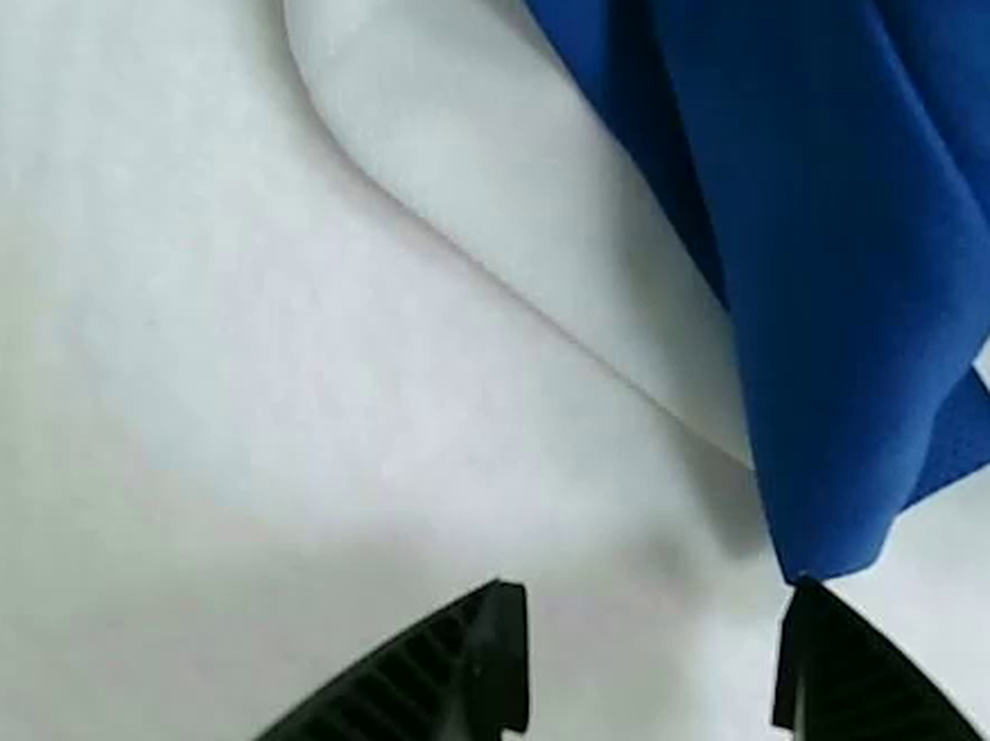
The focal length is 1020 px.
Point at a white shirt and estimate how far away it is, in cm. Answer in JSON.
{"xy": [464, 132], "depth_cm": 15.2}
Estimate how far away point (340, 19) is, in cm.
15.4
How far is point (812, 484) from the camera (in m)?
0.13
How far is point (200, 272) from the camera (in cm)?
14.9
